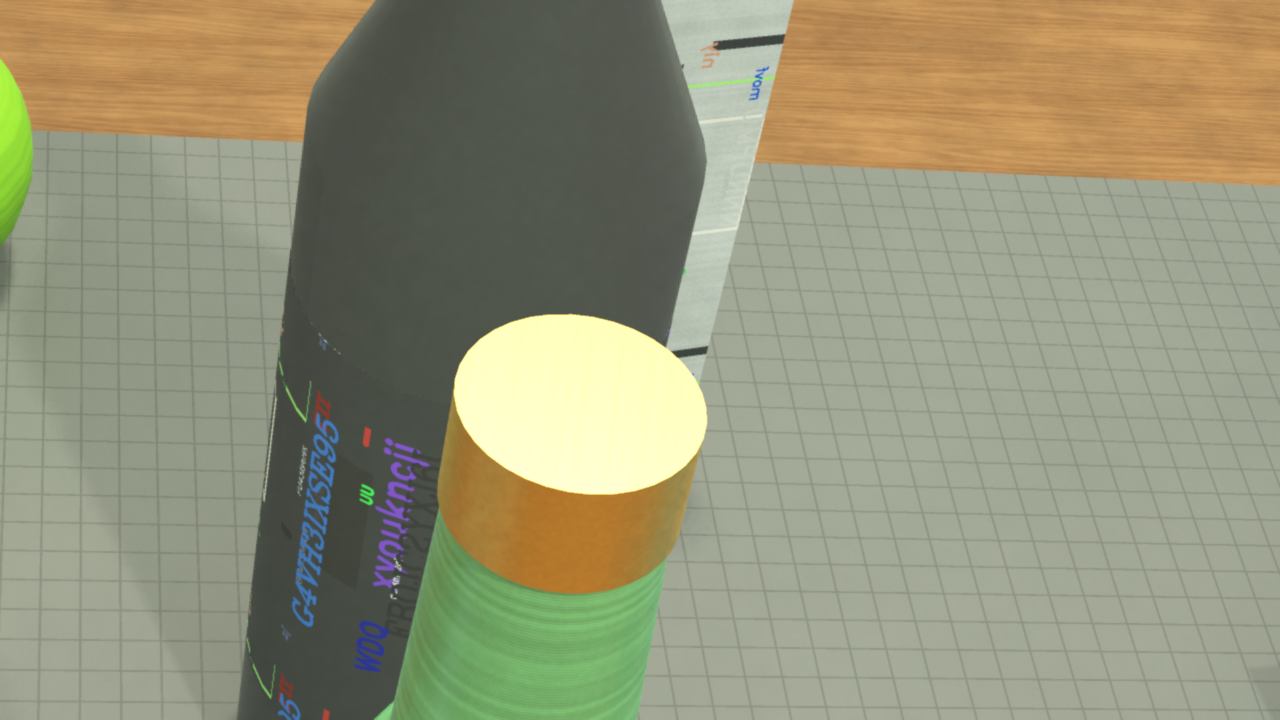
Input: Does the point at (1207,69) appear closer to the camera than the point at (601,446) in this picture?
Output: No
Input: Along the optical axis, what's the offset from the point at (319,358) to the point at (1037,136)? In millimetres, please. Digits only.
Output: 1577
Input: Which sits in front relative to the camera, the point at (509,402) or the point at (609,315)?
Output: point at (509,402)
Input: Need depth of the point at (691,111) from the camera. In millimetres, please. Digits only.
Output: 571
